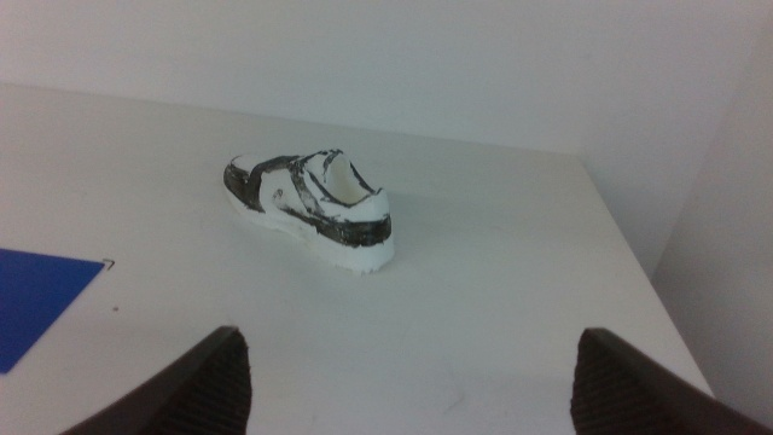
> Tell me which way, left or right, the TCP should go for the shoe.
left
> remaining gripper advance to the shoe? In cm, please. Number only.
26.3
